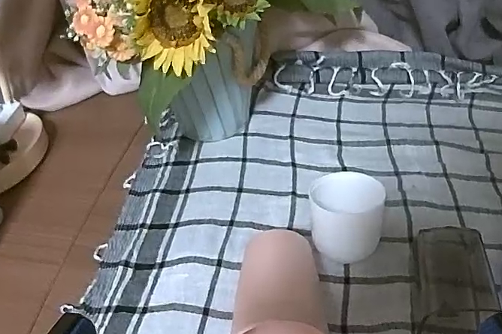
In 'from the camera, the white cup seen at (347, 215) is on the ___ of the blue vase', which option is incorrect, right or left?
left
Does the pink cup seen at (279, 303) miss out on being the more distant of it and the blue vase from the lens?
yes
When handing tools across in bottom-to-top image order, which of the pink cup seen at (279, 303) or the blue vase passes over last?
the blue vase
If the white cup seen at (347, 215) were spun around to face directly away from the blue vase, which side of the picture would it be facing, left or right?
right
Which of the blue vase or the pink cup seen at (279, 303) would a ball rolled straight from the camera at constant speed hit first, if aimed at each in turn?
the pink cup
